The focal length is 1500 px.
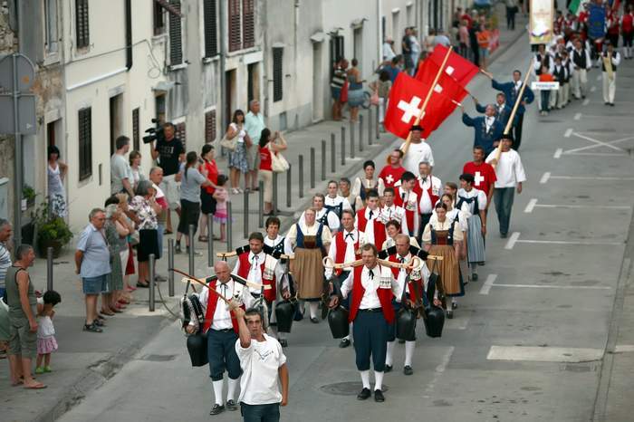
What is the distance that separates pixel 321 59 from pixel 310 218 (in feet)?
74.8

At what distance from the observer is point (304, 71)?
39688 mm

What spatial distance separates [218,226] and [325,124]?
599 inches

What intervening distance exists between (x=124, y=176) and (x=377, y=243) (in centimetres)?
544

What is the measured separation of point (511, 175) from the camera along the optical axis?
24094 millimetres

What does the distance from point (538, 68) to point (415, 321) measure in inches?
998

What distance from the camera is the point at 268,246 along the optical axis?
1706cm

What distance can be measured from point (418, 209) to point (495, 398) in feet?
20.5

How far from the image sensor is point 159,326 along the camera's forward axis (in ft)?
61.0

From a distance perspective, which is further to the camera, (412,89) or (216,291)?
(412,89)

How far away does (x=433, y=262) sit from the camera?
18438 mm

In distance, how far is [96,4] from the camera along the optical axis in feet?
81.9

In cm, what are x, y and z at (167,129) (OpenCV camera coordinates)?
(-251, -136, 2505)

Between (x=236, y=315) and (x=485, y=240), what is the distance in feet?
36.4

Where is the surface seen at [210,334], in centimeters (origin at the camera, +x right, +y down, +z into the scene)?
(-105, 122, 1470)

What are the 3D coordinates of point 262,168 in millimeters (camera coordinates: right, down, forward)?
(-965, -742, 26344)

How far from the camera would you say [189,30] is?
31.2 metres

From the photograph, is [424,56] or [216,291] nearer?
[216,291]

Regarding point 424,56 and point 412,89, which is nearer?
point 412,89

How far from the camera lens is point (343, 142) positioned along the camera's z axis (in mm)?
33062

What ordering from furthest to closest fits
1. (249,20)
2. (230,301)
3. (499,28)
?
(499,28) → (249,20) → (230,301)

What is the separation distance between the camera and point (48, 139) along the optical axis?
75.2 feet

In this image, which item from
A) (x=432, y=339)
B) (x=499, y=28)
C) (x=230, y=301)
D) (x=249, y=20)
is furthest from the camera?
(x=499, y=28)
